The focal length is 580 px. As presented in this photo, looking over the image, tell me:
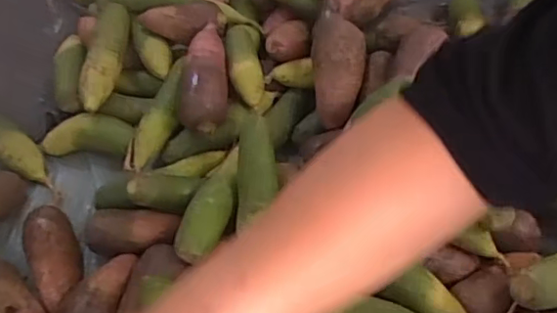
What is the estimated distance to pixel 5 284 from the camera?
764mm

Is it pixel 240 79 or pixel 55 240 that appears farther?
pixel 240 79

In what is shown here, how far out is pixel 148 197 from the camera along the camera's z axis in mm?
790

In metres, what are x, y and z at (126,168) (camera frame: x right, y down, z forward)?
(-0.236, 0.019, 0.908)

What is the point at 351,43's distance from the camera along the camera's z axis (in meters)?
0.89

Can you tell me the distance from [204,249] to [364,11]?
0.59 metres

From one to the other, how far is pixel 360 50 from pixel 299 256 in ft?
2.23

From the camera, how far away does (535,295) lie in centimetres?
63.3

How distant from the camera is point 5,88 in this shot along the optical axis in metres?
1.07

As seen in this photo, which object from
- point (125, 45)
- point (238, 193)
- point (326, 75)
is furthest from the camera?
point (125, 45)

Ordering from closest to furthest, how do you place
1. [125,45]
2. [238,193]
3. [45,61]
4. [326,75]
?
[238,193] → [326,75] → [125,45] → [45,61]

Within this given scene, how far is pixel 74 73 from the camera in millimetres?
1034

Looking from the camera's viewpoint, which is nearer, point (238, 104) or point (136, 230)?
point (136, 230)

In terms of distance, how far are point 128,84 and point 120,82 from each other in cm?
1.8

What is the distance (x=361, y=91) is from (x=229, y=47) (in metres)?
0.23

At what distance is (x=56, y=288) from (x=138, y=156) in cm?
23.1

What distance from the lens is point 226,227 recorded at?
0.77m

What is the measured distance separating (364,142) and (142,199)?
1.862ft

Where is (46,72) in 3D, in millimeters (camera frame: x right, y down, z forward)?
(-442, -159, 1115)

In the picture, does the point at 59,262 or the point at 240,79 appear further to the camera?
the point at 240,79

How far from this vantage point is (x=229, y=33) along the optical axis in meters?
0.96

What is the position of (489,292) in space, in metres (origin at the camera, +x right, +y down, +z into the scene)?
(0.248, 0.161, 0.681)

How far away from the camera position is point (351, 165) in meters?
0.27
